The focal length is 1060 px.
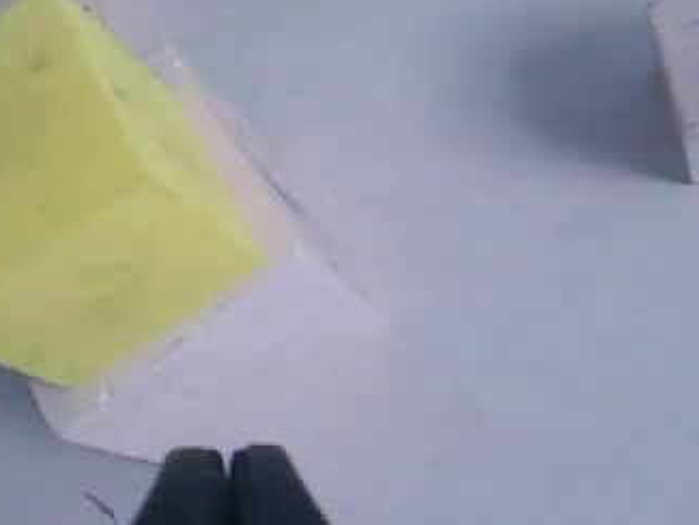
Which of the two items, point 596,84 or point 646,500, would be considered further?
point 596,84

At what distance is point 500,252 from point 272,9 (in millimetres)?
125

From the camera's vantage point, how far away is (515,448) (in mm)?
307

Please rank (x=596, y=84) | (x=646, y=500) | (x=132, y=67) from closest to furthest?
(x=132, y=67), (x=646, y=500), (x=596, y=84)

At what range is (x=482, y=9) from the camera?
0.35m

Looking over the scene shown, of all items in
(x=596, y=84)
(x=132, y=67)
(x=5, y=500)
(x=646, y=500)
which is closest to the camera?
(x=132, y=67)

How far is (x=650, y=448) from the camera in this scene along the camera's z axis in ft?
0.97

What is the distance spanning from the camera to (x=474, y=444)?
0.31 metres

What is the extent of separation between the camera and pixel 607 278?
31.2 centimetres

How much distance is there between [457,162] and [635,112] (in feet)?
0.17

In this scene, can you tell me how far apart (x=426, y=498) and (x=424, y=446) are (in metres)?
0.01

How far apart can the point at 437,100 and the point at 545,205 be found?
0.167 ft

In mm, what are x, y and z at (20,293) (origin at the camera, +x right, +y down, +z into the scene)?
(-69, 7, 216)

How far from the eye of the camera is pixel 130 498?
342mm

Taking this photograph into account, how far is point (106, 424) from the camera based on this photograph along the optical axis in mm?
273

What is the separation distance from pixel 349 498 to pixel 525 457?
0.172 feet

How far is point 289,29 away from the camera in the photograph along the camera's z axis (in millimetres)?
373

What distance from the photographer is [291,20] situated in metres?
0.37

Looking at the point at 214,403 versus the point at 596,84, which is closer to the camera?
the point at 214,403

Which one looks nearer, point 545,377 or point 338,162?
point 545,377

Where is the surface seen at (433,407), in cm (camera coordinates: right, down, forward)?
(2.4, 4.2, 31.8)

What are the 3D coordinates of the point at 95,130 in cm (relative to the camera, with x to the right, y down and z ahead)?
(-5.3, -2.8, 21.6)

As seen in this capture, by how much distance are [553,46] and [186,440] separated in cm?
16.5
